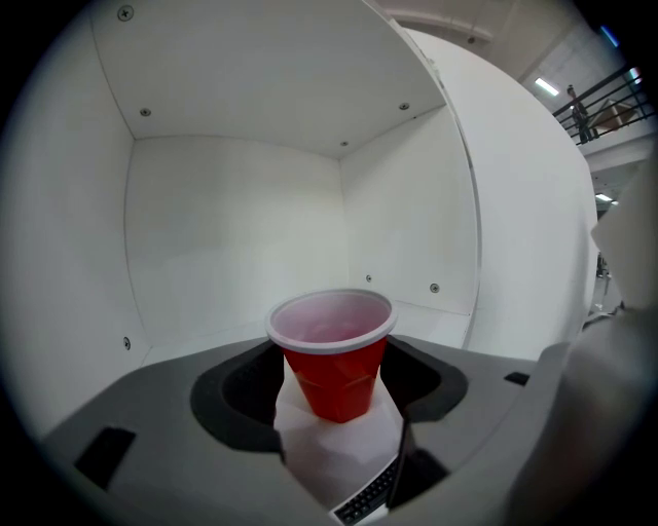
Which one's further back, the spot at pixel x=244, y=283 or the spot at pixel x=291, y=217?
Answer: The spot at pixel x=291, y=217.
Can you tell how far the spot at pixel x=356, y=132 is from the camera?
Answer: Around 220 mm.
Camera distance of the spot at pixel x=275, y=253?
Answer: Around 249 mm.
What's the distance from my viewpoint to the spot at pixel x=308, y=360?
Answer: Around 58 mm.
Please report the distance between the lens and the spot at pixel x=357, y=128.
Answer: Around 211 mm.
How far away from the viewer does the spot at pixel x=225, y=238 sit?
Answer: Around 201 mm.
Measure the straight-line distance from the spot at pixel x=357, y=128 to the spot at pixel x=308, y=360.
Answer: Around 308 mm.
